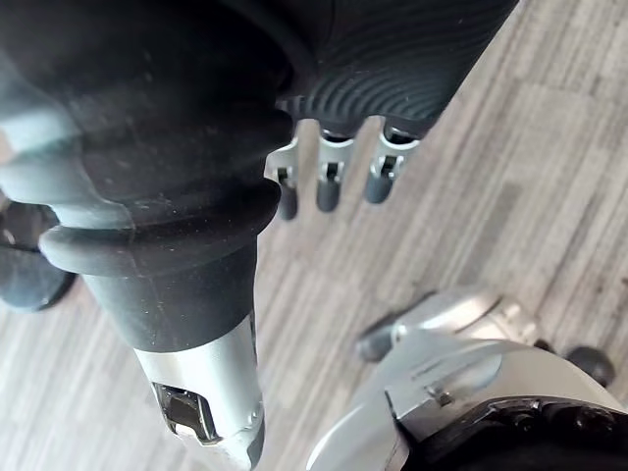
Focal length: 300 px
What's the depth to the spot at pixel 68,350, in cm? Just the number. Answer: 72.2
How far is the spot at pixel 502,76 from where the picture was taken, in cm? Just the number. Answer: 54.3
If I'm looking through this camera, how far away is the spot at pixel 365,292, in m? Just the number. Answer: 0.555
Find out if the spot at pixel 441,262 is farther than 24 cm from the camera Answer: Yep
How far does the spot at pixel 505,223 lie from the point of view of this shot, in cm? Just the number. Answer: 51.3
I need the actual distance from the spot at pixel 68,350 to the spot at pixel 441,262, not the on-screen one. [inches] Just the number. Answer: 34.3
